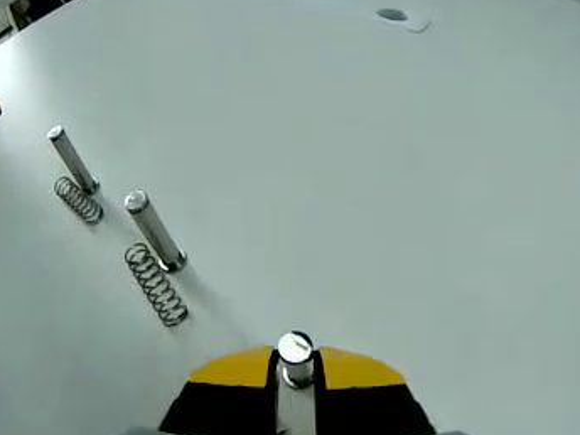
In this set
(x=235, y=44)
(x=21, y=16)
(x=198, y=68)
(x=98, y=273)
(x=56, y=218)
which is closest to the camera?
(x=98, y=273)

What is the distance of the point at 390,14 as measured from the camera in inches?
15.24

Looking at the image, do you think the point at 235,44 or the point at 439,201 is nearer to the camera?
the point at 439,201

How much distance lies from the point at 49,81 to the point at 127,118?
18.6cm

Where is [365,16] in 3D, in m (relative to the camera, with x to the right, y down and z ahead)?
(0.093, -0.248, 0.383)

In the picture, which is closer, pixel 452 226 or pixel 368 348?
pixel 368 348

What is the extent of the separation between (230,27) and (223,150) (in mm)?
218

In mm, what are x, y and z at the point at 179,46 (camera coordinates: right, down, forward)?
(-127, -192, 357)

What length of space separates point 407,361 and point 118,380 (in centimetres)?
14.6

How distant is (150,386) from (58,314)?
7.8 cm

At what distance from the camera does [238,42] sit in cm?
35.1

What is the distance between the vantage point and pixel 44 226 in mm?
217

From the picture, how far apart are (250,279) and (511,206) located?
0.176 meters

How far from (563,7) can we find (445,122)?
0.602 meters

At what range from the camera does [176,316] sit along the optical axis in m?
0.179

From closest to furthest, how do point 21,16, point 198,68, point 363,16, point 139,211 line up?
point 139,211
point 198,68
point 363,16
point 21,16

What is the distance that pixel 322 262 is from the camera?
0.639 ft

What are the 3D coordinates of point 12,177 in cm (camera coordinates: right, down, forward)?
(-25.3, -2.8, 25.1)

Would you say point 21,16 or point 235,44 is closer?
point 235,44

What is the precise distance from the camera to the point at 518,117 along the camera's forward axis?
26.0 cm

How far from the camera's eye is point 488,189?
0.712ft

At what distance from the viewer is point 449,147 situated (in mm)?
242

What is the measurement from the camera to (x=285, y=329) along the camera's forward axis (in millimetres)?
174
